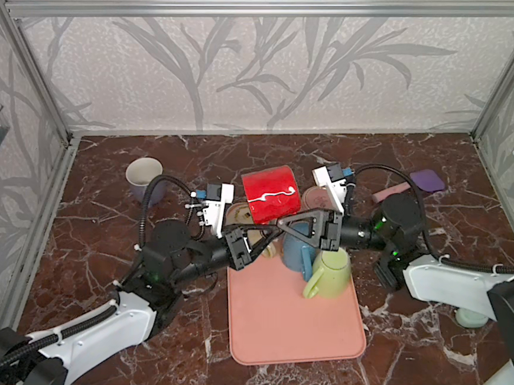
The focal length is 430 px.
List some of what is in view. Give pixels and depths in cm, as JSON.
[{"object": "purple pink spatula", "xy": [427, 179], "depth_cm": 113.7}]
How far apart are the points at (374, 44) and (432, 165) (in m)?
0.365
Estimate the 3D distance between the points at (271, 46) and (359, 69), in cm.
24.0
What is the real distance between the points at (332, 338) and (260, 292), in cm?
17.2
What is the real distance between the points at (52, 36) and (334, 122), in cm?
77.2
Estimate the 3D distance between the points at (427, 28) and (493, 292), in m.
0.745
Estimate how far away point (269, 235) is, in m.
0.739
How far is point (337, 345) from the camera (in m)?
0.859
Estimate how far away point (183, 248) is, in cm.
62.4
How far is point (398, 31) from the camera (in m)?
1.050
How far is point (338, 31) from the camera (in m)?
1.047
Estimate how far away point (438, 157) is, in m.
1.196
